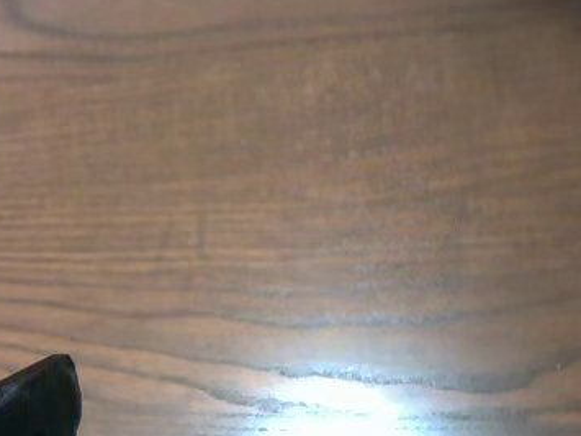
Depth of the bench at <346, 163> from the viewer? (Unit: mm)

273 mm.

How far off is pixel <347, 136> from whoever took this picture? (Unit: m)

0.273 m.

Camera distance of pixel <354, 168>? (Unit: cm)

27.2 cm.

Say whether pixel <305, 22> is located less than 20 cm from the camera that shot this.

No.

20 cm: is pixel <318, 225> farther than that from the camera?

Yes.

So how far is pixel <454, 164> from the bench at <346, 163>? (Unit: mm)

55 mm.

